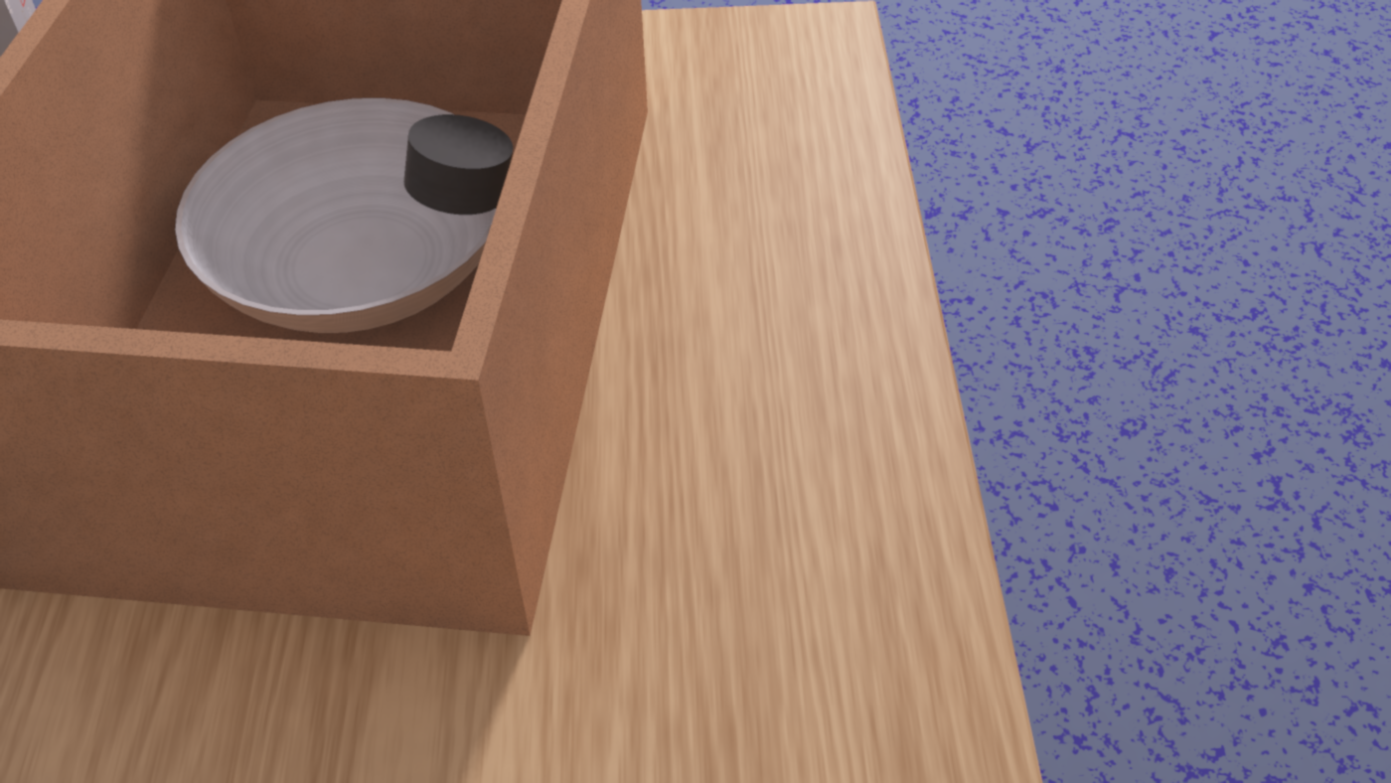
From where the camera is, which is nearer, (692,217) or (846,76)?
(692,217)

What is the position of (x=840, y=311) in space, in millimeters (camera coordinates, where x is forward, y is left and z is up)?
(766, -78, 43)

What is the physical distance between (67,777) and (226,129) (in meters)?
0.413

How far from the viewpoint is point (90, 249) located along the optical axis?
28.06 inches

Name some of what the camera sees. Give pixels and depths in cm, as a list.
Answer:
- bowl (324, 221): 81.3 cm

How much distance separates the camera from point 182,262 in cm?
79.9

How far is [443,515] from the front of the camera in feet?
1.881

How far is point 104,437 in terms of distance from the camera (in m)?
0.561

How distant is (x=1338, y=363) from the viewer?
65.67 inches

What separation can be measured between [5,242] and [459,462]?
25.6 centimetres

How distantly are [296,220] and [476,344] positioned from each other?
334mm

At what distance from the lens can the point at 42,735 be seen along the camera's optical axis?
1.994 feet

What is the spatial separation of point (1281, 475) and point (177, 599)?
126.5 cm

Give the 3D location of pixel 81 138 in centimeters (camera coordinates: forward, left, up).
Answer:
(69.7, 30.0, 12.4)

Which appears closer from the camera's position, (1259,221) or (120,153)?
(120,153)

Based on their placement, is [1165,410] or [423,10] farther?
[1165,410]

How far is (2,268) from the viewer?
2.095ft

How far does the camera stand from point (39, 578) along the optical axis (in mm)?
648
